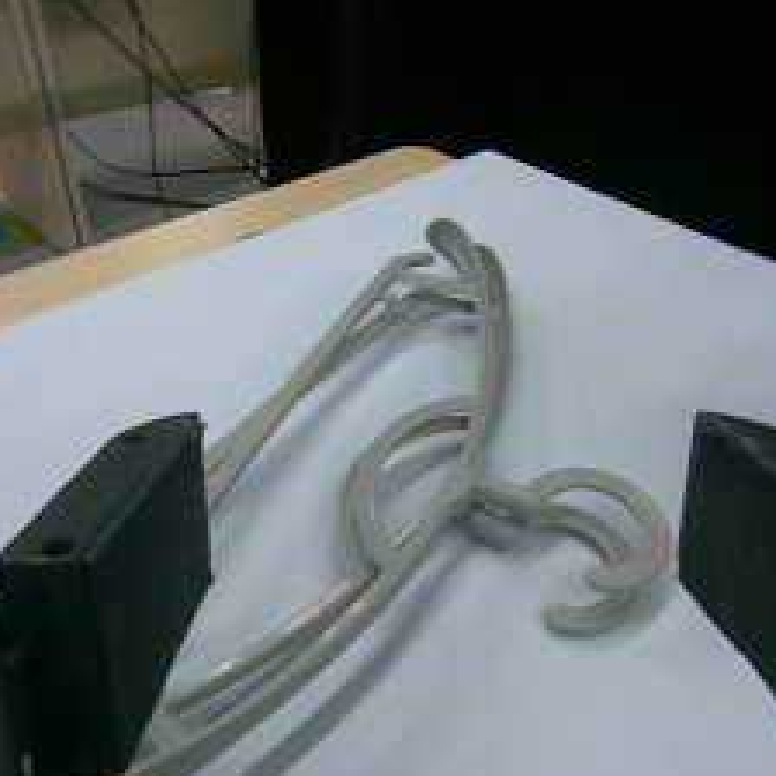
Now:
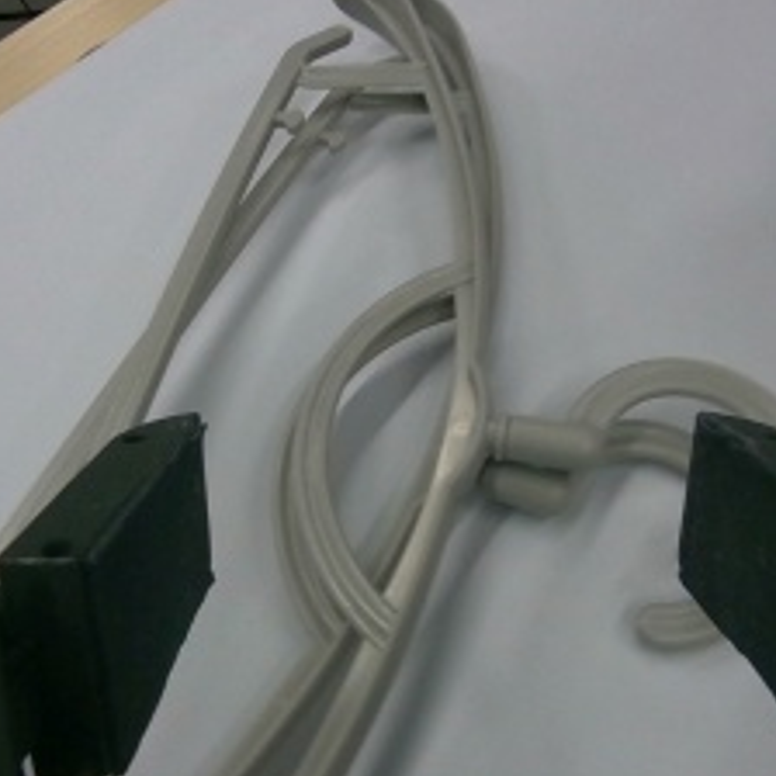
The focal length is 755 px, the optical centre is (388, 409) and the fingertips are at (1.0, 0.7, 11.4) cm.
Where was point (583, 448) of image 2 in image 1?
[534, 504]
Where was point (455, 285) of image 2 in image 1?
[472, 407]
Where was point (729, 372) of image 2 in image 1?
[637, 489]
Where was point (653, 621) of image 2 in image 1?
[559, 615]
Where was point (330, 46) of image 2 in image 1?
[421, 262]
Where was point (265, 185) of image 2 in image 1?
[363, 332]
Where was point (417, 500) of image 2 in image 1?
[425, 512]
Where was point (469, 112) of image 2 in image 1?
[500, 319]
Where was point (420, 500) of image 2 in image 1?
[427, 513]
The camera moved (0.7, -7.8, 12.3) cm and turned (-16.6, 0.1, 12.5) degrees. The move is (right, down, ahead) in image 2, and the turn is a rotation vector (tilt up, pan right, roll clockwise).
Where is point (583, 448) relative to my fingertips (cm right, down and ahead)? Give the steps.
Match in image 1: (534, 504)
Lens distortion: small
Without the rotation = (534, 504) rotated by (16.6, -0.1, -12.5) degrees = (528, 251)
Shift in y = 251 - 448 = -197 px
Pixels from centre = 251 - 409 = -158 px
Depth = (focal length * move down - pixels from centre * move ahead) / shift = (755 * (-7.8) - (-158) * 12.3) / (-197) = (-5889 - (-1943.4)) / (-197) = -3945.6 / (-197) = 20.0 cm
Right of the camera = (x - centre x) * depth / focal length = (583 - 388) * 20.0 / 755 = 5.2 cm
Down from the camera = (y - centre y) * depth / focal length = (448 - 409) * 20.0 / 755 = 1.0 cm
Offset = (right, down, depth) - fingertips = (5.2, 1.0, 20.0) - (1.0, 0.7, 11.4) = (4.2, 0.3, 8.6) cm
Between the fingers? no
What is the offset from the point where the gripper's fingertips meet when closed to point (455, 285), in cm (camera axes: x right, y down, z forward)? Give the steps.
Match in image 1: (472, 407)
Lens distortion: small
Without the rotation = (472, 407) rotated by (16.6, -0.1, -12.5) degrees = (447, 164)
Shift in y = 164 - 285 = -121 px
Pixels from centre = 164 - 409 = -245 px
Depth = (focal length * move down - pixels from centre * move ahead) / shift = (755 * (-7.8) - (-245) * 12.3) / (-121) = (-5889 - (-3013.5)) / (-121) = -2875.5 / (-121) = 23.8 cm
Right of the camera = (x - centre x) * depth / focal length = (455 - 388) * 23.8 / 755 = 2.1 cm
Down from the camera = (y - centre y) * depth / focal length = (285 - 409) * 23.8 / 755 = -3.9 cm
Offset = (right, down, depth) - fingertips = (2.1, -3.9, 23.8) - (1.0, 0.7, 11.4) = (1.1, -4.6, 12.4) cm
Between the fingers? no
